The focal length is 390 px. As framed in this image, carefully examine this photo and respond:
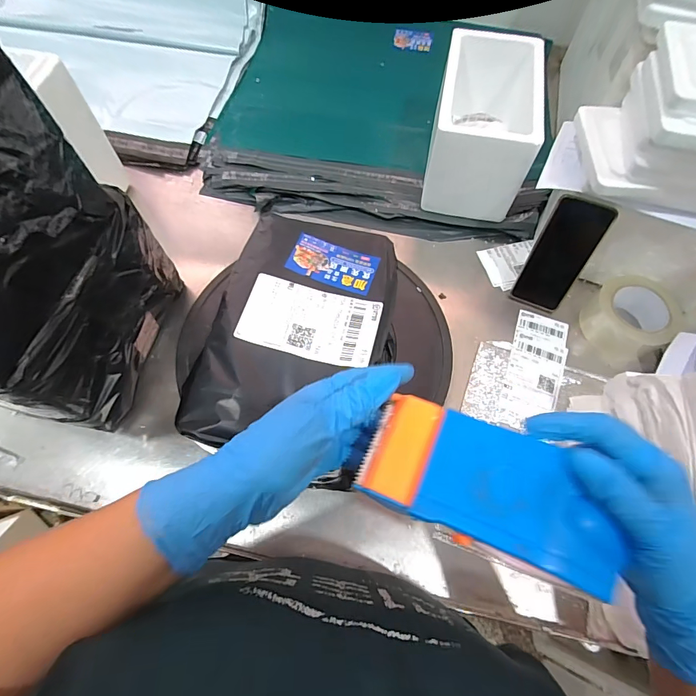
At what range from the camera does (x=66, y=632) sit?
0.200m

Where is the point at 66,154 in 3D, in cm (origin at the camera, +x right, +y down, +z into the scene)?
(-27.2, -18.7, 37.8)

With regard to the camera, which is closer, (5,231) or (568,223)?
(5,231)

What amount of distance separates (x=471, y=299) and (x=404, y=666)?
520mm

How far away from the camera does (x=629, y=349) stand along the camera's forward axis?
56.9cm

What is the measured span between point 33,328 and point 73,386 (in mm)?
81

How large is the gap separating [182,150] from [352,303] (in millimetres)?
578

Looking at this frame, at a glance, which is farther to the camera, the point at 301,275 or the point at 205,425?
the point at 301,275

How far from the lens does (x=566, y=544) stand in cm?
22.0

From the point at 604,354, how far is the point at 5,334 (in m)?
0.737

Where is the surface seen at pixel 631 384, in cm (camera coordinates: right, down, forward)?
(34.5, 4.5, 47.7)

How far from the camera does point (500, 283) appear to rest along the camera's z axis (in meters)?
0.635

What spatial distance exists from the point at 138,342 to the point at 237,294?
228 millimetres

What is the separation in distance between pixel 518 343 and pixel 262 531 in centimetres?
44.1

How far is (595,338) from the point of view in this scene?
594 mm

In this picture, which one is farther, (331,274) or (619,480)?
(331,274)

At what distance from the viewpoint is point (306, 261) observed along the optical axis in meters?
0.410

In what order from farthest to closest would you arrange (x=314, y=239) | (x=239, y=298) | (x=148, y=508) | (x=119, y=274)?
(x=119, y=274)
(x=314, y=239)
(x=239, y=298)
(x=148, y=508)

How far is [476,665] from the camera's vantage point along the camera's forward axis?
0.723 ft

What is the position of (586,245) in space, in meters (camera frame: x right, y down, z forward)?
(0.332, -0.143, 0.545)

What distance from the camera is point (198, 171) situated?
741 mm

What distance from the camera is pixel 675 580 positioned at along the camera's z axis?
20.8 centimetres

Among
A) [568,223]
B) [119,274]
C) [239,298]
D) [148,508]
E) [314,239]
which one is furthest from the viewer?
[568,223]
